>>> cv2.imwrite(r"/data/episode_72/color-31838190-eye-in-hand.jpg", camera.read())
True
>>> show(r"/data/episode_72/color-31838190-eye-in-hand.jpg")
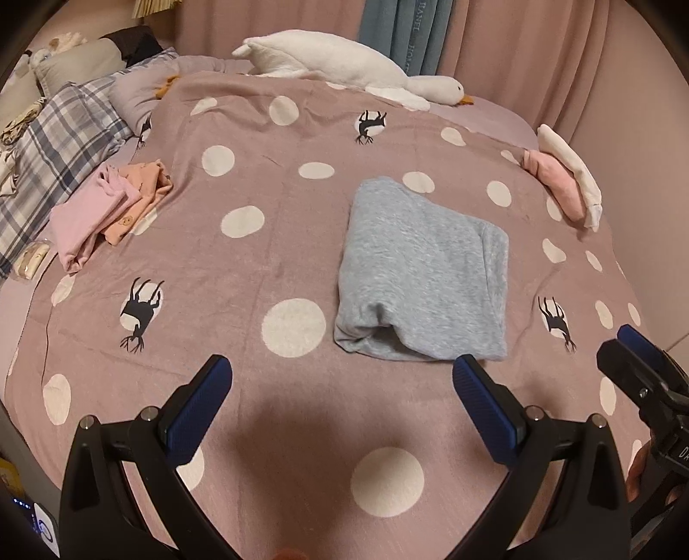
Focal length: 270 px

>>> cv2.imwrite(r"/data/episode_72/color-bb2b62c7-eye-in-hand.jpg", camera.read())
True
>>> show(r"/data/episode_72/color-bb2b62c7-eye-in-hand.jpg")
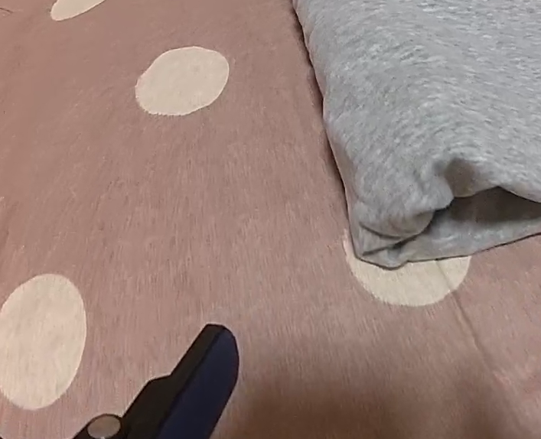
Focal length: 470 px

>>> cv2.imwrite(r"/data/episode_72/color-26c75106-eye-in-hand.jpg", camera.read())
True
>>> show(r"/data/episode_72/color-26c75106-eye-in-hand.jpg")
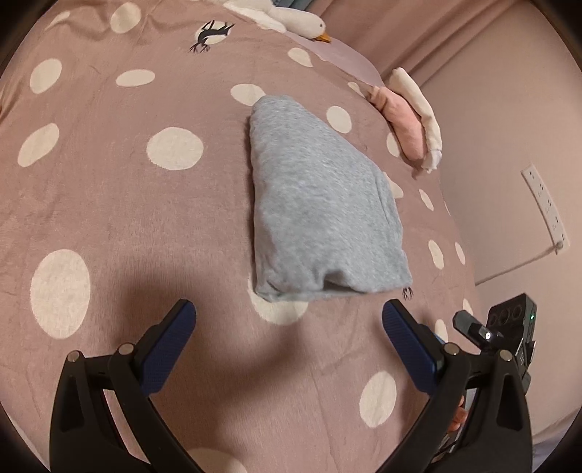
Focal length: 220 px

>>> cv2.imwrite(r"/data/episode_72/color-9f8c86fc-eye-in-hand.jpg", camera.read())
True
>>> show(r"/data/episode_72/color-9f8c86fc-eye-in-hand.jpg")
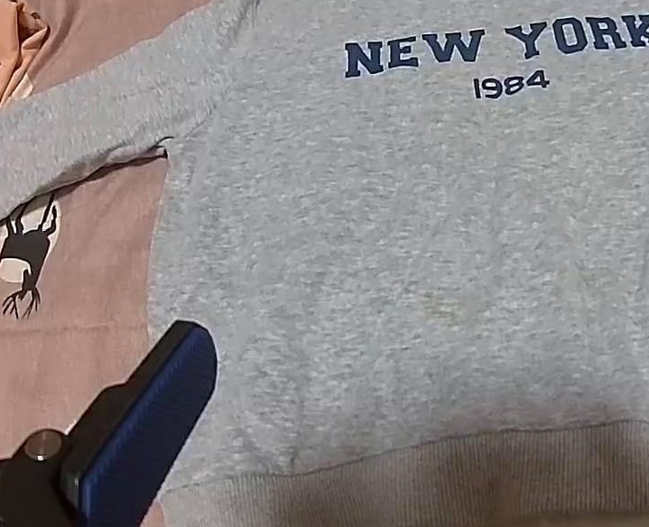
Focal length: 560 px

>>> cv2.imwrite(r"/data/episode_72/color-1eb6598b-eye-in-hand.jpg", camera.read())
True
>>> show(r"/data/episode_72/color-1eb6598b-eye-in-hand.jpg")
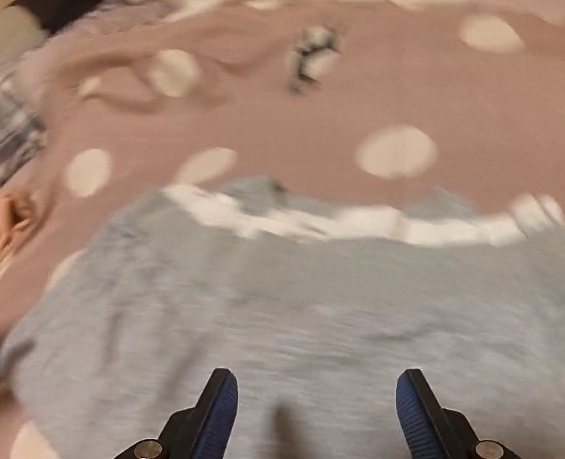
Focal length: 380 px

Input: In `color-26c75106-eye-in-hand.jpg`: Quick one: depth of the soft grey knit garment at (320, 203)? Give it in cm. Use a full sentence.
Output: The soft grey knit garment at (320, 203) appears at a camera distance of 17.5 cm.
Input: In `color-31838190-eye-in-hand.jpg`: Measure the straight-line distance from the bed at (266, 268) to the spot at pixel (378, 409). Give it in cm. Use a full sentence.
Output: From the bed at (266, 268) to the spot at pixel (378, 409) it is 20.9 cm.
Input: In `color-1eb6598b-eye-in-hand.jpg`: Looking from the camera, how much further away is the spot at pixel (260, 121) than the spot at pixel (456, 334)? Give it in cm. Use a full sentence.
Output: Along the depth axis, the spot at pixel (260, 121) lies beyond the spot at pixel (456, 334) by 25.0 cm.
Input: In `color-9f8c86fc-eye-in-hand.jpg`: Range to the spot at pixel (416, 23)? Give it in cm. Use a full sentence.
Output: The spot at pixel (416, 23) has a depth from the camera of 36.3 cm.
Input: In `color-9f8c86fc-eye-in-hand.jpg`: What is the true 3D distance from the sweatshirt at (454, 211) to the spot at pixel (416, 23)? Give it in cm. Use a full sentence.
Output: A straight line from the sweatshirt at (454, 211) to the spot at pixel (416, 23) would be 16.3 cm long.
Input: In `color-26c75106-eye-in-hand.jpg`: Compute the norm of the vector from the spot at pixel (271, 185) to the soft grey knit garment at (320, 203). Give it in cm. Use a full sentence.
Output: The spot at pixel (271, 185) and the soft grey knit garment at (320, 203) sit about 4.5 cm from each other.
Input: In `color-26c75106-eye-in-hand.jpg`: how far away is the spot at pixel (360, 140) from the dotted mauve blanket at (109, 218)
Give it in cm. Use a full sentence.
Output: The straight-line distance between the dotted mauve blanket at (109, 218) and the spot at pixel (360, 140) is 47.4 cm.
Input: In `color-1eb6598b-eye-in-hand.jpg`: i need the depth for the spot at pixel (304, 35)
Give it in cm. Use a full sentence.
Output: The spot at pixel (304, 35) has a depth from the camera of 44.3 cm.
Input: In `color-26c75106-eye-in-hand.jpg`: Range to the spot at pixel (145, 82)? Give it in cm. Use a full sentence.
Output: The range from the camera to the spot at pixel (145, 82) is 22.1 cm.
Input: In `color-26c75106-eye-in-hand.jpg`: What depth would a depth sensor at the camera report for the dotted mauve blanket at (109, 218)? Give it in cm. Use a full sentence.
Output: From the look of it, the dotted mauve blanket at (109, 218) is 14.2 cm from the camera.
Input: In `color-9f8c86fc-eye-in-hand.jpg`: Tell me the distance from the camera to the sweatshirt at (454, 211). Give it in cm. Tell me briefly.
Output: The sweatshirt at (454, 211) is at a depth of 28.6 cm.
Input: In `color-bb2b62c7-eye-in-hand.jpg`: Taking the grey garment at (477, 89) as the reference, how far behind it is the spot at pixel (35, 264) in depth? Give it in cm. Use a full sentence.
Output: The additional distance from the camera to the spot at pixel (35, 264), beyond the grey garment at (477, 89), is 5.3 cm.
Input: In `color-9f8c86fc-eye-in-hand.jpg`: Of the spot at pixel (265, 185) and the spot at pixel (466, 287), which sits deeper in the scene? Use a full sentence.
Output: When the spot at pixel (265, 185) and the spot at pixel (466, 287) are compared by camera distance, the farther is the spot at pixel (265, 185).
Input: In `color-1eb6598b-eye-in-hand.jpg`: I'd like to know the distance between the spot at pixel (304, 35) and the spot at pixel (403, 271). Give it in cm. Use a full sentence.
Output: The spot at pixel (304, 35) and the spot at pixel (403, 271) sit about 35.2 cm from each other.
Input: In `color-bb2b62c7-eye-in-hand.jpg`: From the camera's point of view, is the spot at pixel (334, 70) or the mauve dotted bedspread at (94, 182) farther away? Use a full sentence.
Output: Of the two, the mauve dotted bedspread at (94, 182) and the spot at pixel (334, 70), the farther is the mauve dotted bedspread at (94, 182).
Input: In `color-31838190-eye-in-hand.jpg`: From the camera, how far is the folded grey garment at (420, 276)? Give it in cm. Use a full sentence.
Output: Relative to the camera, the folded grey garment at (420, 276) sits at a depth of 27.9 cm.
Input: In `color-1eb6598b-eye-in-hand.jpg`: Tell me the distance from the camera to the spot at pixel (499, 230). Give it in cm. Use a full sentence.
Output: From the look of it, the spot at pixel (499, 230) is 22.5 cm from the camera.
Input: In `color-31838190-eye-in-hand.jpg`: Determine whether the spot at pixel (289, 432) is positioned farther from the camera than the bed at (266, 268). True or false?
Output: False.
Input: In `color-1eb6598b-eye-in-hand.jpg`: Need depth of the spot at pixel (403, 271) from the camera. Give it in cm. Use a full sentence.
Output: The distance between the lens and the spot at pixel (403, 271) is 22.9 cm.
